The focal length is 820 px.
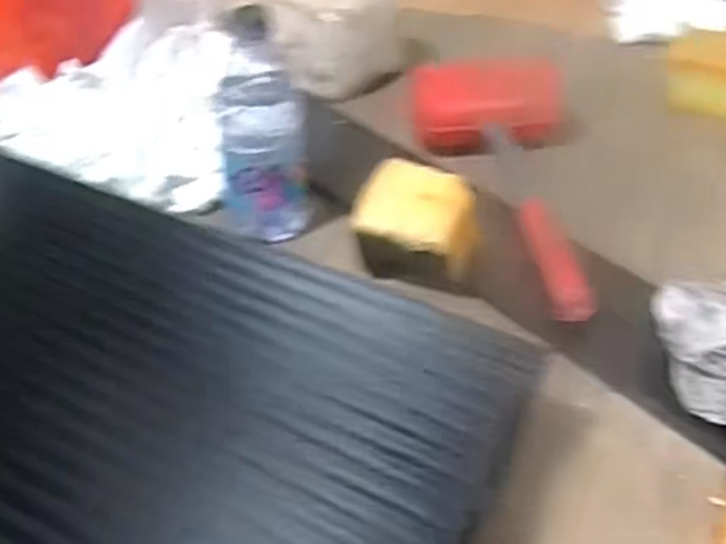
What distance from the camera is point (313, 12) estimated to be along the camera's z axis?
819 mm

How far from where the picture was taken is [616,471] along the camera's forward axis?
533 millimetres

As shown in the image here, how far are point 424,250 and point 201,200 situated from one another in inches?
8.52

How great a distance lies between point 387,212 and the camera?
62.8 centimetres

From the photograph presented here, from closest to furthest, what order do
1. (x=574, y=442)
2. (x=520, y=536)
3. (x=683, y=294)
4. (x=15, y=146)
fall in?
(x=520, y=536) → (x=574, y=442) → (x=683, y=294) → (x=15, y=146)

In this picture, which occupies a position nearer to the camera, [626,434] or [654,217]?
[626,434]

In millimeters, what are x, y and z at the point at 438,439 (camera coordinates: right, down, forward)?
(39, 91, 454)

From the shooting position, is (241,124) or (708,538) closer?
(708,538)

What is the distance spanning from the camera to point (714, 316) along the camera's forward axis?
0.549 m

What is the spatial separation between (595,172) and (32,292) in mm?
519

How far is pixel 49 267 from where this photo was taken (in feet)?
1.807

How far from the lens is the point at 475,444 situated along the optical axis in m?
0.455

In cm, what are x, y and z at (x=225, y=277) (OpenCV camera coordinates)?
(-10.1, 0.4, 58.7)

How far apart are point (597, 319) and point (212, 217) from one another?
322 millimetres

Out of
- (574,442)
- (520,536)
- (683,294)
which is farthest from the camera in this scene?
(683,294)

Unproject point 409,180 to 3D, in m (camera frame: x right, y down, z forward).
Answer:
(0.033, -0.070, 0.639)

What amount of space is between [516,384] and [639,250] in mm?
294

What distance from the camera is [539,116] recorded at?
816mm

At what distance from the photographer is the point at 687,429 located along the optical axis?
0.559m

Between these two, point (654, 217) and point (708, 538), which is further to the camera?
point (654, 217)

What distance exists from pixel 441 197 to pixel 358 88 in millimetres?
288

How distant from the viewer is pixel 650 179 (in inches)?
30.40

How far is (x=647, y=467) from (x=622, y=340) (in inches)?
3.90
